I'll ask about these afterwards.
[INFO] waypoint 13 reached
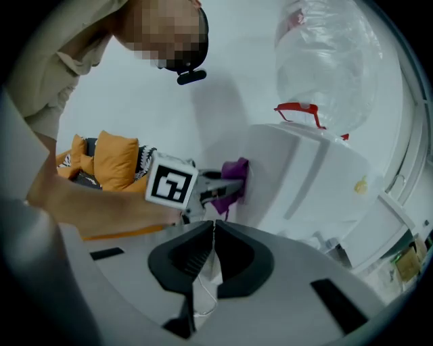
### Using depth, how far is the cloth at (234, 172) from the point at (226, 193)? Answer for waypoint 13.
Somewhere around 2.0 inches.

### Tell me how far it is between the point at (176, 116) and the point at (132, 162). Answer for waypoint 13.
~12.2 inches

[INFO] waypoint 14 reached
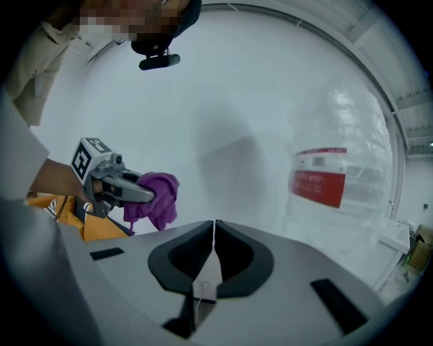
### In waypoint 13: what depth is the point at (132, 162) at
16.3 inches, roughly.

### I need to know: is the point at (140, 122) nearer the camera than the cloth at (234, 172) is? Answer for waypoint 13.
No

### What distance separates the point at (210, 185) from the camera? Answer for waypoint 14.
The depth is 16.5 inches.

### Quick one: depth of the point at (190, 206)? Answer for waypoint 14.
16.9 inches from the camera.

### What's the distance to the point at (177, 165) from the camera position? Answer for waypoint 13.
That's 5.2 inches.

